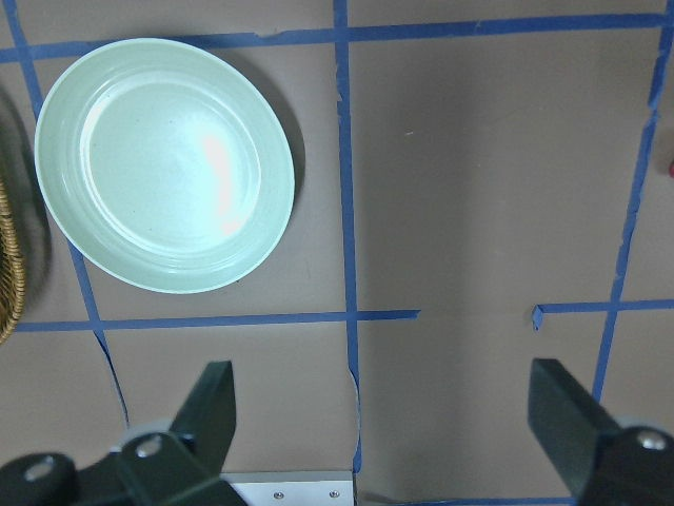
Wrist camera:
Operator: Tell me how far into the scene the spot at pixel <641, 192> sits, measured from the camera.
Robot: Seen from the camera, the spot at pixel <641, 192> lies at a depth of 0.40 m.
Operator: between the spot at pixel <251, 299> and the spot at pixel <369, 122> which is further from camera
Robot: Of the spot at pixel <251, 299> and the spot at pixel <369, 122>, the one with the larger depth is the spot at pixel <251, 299>.
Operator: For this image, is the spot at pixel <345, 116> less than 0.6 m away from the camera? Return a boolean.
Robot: True
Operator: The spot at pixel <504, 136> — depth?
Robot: In this image, the depth of the spot at pixel <504, 136> is roughly 0.39 m.
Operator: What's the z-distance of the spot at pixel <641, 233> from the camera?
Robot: Judging by eye, the spot at pixel <641, 233> is 0.42 m from the camera.
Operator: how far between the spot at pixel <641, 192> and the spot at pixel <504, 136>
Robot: Measured in 3D, the distance from the spot at pixel <641, 192> to the spot at pixel <504, 136> is 0.13 m.
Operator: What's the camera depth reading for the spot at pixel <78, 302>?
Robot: Looking through the camera, the spot at pixel <78, 302> is about 0.45 m away.
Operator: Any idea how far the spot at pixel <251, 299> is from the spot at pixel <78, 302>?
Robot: The spot at pixel <78, 302> lies at a distance from the spot at pixel <251, 299> of about 0.16 m.
